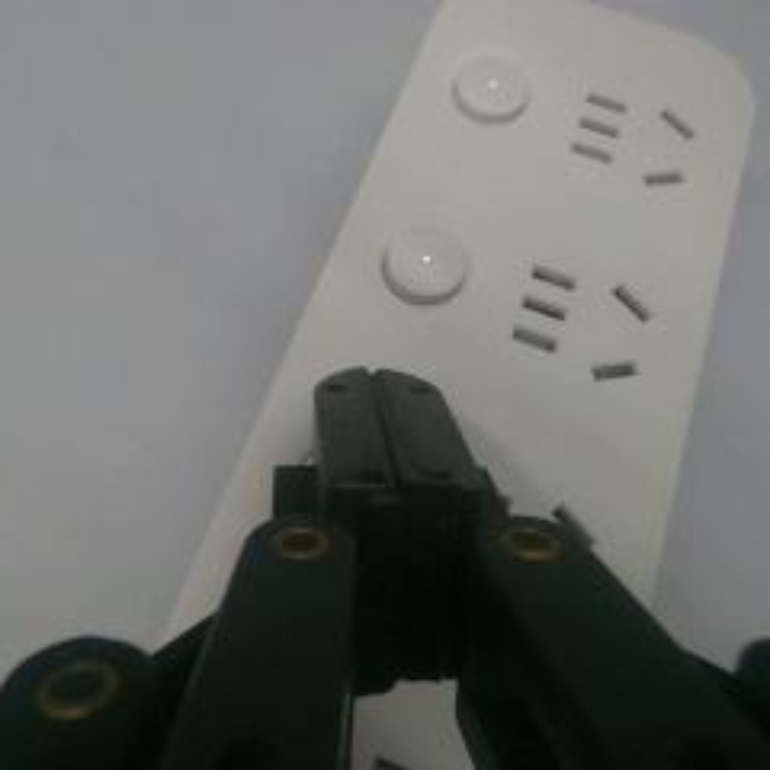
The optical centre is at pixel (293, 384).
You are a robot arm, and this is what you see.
Query: The camera defines the axes x forward, y left, z up. What's the position of the round button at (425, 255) relative to it in cm?
Result: (12.1, -2.3, 2.2)
Query: Tell me the x, y and z of the power strip as seen from the camera, in cm, with x forward, y left, z up.
Result: (12.2, -3.9, 1.8)
